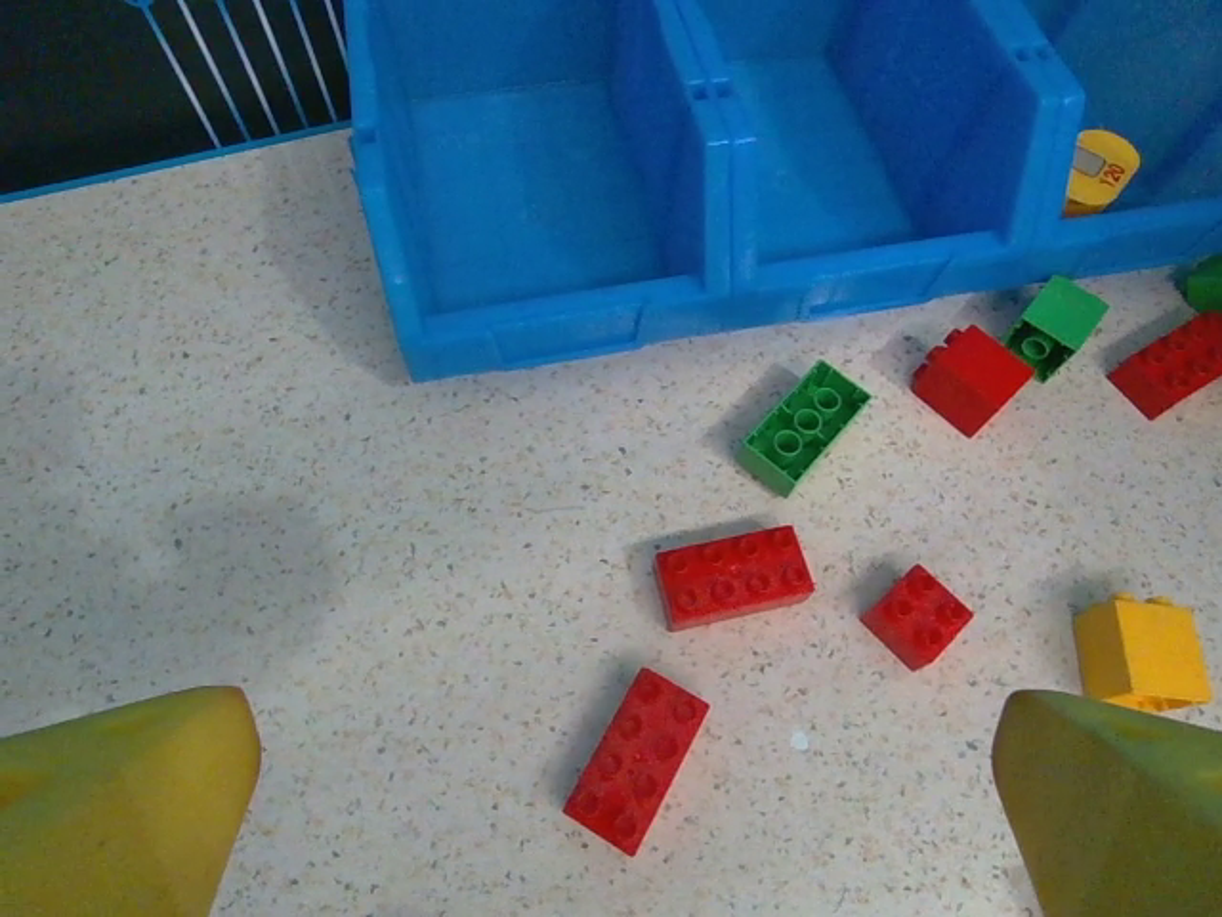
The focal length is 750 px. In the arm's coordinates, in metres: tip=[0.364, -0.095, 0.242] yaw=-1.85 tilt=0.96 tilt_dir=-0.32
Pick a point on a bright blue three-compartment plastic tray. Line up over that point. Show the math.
Bright blue three-compartment plastic tray: pixel (596, 176)
Where the gripper would land: (593, 811)
Gap right in the image: about -0.006 m
Gap up in the image: about 0.344 m
Image right, in the arm's axes = (cos(yaw), sin(yaw)) = (cos(-1.85), sin(-1.85)) = (-0.276, -0.961)
Image up, in the arm's axes = (-sin(yaw), cos(yaw)) = (0.961, -0.276)
Move = gap right * image right + gap up * image up = -0.006 * (-0.276, -0.961) + 0.344 * (0.961, -0.276) = (0.332, -0.089) m
Target = tip + move = (0.364, -0.095) + (0.332, -0.089) = (0.696, -0.184) m
Distance to move = sqrt(0.332^2 + (-0.089)^2) = 0.344 m
Lined up before moving (within 0.02 m)? 0.344 >= 0.02, so no
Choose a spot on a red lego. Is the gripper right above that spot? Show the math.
Red lego: pixel (617, 797)
Where the gripper would land: (593, 811)
Gap right in the image: about 0.009 m
Gap up in the image: about 0.005 m
Image right, in the arm's axes = (cos(yaw), sin(yaw)) = (cos(-1.85), sin(-1.85)) = (-0.276, -0.961)
Image up, in the arm's axes = (-sin(yaw), cos(yaw)) = (0.961, -0.276)
Move = gap right * image right + gap up * image up = 0.009 * (-0.276, -0.961) + 0.005 * (0.961, -0.276) = (0.002, -0.010) m
Target = tip + move = (0.364, -0.095) + (0.002, -0.010) = (0.366, -0.105) m
Distance to move = sqrt(0.002^2 + (-0.010)^2) = 0.010 m
Lined up (within 0.02 m)? 0.010 < 0.02, so yes
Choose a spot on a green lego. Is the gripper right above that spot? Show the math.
Green lego: pixel (804, 425)
Where the gripper would land: (593, 811)
Gap right in the image: about 0.098 m
Gap up in the image: about 0.172 m
Image right, in the arm's axes = (cos(yaw), sin(yaw)) = (cos(-1.85), sin(-1.85)) = (-0.276, -0.961)
Image up, in the arm's axes = (-sin(yaw), cos(yaw)) = (0.961, -0.276)
Move = gap right * image right + gap up * image up = 0.098 * (-0.276, -0.961) + 0.172 * (0.961, -0.276) = (0.138, -0.142) m
Target = tip + move = (0.364, -0.095) + (0.138, -0.142) = (0.502, -0.237) m
Distance to move = sqrt(0.138^2 + (-0.142)^2) = 0.198 m
Lined up (within 0.02 m)? 0.198 >= 0.02, so no
